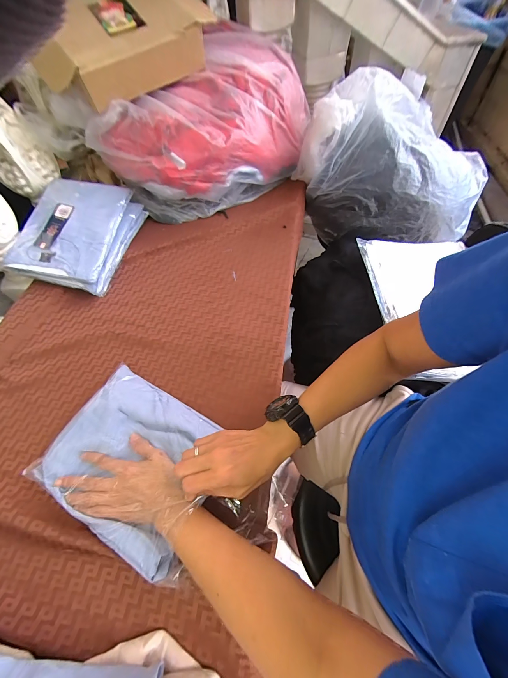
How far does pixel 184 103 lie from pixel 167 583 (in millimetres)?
838

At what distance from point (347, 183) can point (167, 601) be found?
2.875ft

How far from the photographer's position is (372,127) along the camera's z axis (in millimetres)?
582

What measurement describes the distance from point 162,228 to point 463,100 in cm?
232.6

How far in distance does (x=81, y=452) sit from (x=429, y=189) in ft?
3.006

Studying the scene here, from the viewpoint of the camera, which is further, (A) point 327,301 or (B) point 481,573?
(A) point 327,301

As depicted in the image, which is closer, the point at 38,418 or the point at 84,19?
the point at 38,418

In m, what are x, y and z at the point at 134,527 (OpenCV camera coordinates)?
(-0.161, 0.254, 0.340)

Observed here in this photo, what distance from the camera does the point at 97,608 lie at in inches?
12.80

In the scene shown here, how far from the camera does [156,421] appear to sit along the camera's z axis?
41.3 cm

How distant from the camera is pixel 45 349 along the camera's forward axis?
0.526 metres

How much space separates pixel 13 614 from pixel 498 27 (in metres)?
2.840

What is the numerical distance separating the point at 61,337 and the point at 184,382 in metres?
0.298

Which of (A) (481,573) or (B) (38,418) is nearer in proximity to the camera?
(A) (481,573)

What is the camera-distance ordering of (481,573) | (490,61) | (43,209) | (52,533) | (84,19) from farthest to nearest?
(490,61), (43,209), (84,19), (52,533), (481,573)

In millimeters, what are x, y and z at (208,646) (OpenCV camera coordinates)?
(-55, 368, 302)

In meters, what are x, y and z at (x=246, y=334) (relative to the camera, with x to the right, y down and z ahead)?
(-0.017, -0.009, 0.526)

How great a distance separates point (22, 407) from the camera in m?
0.465

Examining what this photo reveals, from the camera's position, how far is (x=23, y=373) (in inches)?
19.66

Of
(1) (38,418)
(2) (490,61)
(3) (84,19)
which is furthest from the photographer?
(2) (490,61)

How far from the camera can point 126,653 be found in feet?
0.964

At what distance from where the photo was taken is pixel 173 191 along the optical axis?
23.37 inches

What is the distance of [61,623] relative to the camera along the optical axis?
0.318 metres
